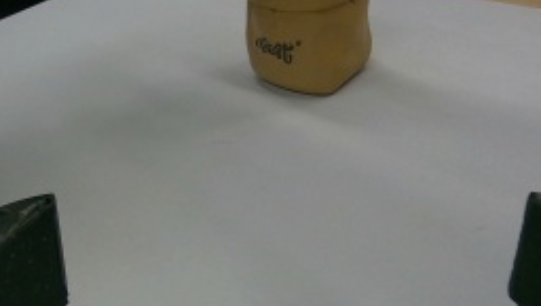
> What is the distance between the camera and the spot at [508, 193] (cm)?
21.8
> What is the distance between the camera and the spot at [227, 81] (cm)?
34.4
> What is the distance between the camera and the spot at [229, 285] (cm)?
19.9
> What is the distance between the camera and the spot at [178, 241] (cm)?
22.4
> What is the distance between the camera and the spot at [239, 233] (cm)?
22.3
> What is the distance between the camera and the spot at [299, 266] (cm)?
20.2
